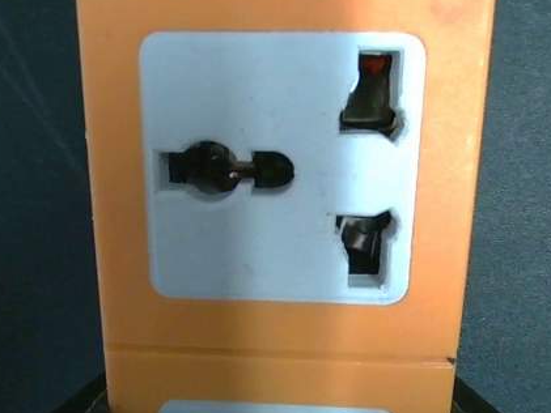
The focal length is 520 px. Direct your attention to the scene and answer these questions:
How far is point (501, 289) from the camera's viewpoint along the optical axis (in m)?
0.097

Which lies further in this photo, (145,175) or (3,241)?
(3,241)

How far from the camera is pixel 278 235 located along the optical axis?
64 millimetres

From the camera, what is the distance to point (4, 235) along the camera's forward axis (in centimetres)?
10.4

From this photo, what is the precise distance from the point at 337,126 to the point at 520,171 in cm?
4.7

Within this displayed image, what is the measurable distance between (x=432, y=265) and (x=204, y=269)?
2.9cm

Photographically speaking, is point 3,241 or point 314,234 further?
point 3,241

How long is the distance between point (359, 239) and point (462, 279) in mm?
14

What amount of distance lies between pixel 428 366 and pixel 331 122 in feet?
0.114

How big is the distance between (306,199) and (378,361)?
0.024 m

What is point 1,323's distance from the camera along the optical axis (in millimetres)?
109

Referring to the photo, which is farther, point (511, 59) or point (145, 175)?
point (511, 59)

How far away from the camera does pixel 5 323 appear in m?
0.109

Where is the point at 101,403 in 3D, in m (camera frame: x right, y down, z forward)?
(-0.026, 0.030, 0.076)

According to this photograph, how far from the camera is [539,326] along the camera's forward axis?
0.098 meters

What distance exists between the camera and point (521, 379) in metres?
0.101

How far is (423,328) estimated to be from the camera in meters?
0.066

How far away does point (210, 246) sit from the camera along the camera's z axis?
0.065 metres

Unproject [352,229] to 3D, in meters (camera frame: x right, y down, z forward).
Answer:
(0.010, 0.003, 0.066)

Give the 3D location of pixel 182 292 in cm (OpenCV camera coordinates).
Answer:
(-1.2, 1.1, 6.7)
